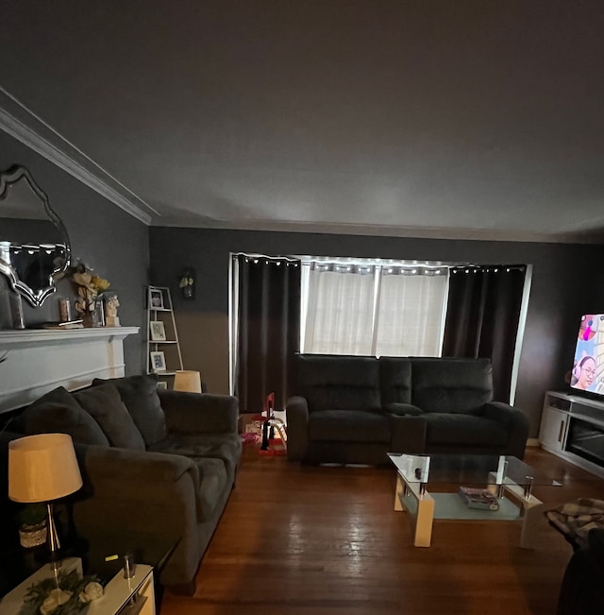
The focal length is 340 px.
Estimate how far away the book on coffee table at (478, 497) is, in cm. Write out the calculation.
Opposite edges: (460, 497), (498, 500)
Physical size: about 25.2 cm
Apparent size = sqrt((498 - 460)^2 + (500 - 497)^2) = 38 px
Distance = focal length * physical size / apparent size = 340 * 25.2 / 38 = 225.5 cm
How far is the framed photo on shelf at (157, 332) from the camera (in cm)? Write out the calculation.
Opposite edges: (157, 320), (157, 341)
Physical size: about 22.7 cm
Apparent size = 341 - 320 = 21 px
Distance = focal length * physical size / apparent size = 340 * 22.7 / 21 = 367.5 cm
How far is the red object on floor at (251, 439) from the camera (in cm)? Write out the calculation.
Opposite edges: (241, 438), (260, 438)
Physical size: about 21.1 cm
Apparent size = 260 - 241 = 19 px
Distance = focal length * physical size / apparent size = 340 * 21.1 / 19 = 377.6 cm
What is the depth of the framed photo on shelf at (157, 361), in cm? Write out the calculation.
Opposite edges: (157, 351), (157, 372)
Physical size: about 23.3 cm
Apparent size = 372 - 351 = 21 px
Distance = focal length * physical size / apparent size = 340 * 23.3 / 21 = 377.2 cm
